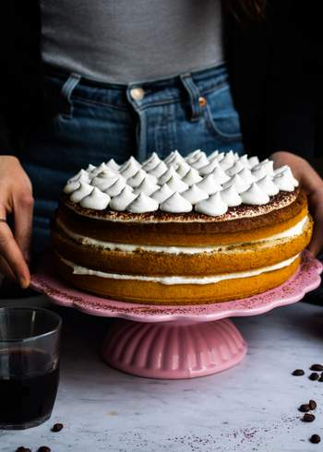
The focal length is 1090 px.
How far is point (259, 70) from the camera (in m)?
1.35
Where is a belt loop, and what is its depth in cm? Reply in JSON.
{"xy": [192, 95], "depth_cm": 130.1}
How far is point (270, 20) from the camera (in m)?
1.34
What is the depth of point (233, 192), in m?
1.03
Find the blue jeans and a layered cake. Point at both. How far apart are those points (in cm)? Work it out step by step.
Blue jeans: at (123, 127), depth: about 130.2 cm
Layered cake: at (180, 228), depth: about 99.7 cm
Gap across the image: about 13.5 cm
Depth gap = 130.2 - 99.7 = 30.5 cm
Total distance = sqrt(gap across the image^2 + depth gap^2) = sqrt(13.5^2 + 30.5^2) = 33.4 cm
